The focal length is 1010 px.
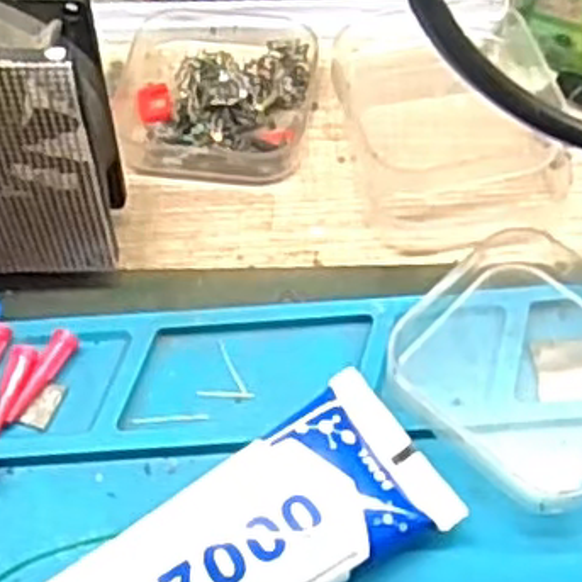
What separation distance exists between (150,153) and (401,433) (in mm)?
126

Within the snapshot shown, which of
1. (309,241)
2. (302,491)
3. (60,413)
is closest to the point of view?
(302,491)

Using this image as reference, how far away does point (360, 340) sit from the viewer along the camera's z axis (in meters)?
0.279

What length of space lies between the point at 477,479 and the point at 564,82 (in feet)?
0.484

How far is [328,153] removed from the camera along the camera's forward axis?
324 millimetres

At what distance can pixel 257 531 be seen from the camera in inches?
9.17

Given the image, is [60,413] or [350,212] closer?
[60,413]

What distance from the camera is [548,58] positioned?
0.337m

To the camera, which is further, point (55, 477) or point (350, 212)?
point (350, 212)

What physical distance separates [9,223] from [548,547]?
163mm

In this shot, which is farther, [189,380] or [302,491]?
[189,380]

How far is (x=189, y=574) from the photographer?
8.87 inches

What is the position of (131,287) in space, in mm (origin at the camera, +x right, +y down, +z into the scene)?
(-47, -1, 298)

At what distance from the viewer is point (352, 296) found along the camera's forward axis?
29.1cm

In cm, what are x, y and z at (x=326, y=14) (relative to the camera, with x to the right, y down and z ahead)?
(1.2, -9.4, 34.0)

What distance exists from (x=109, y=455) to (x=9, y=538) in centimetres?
3.1

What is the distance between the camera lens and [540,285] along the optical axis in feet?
0.929

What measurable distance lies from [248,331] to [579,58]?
152 millimetres

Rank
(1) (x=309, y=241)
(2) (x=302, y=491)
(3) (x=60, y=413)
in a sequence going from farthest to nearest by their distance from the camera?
1. (1) (x=309, y=241)
2. (3) (x=60, y=413)
3. (2) (x=302, y=491)

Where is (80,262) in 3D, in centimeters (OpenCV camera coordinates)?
(-5.9, -0.8, 28.6)

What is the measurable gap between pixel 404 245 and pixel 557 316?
50 mm

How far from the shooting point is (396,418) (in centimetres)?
26.1

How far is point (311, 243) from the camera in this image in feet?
1.005
